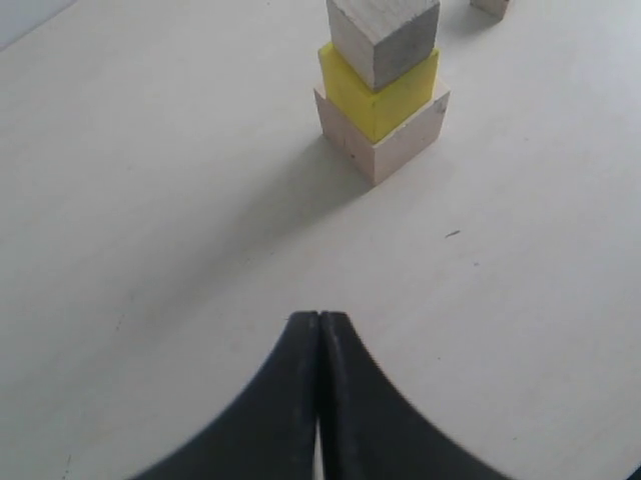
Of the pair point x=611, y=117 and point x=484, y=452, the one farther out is point x=611, y=117.
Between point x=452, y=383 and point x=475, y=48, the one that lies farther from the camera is point x=475, y=48.
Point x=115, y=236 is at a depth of 46.8 cm.
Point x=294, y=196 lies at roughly 46.2 cm from the camera.
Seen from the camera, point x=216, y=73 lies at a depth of 51.6 cm.
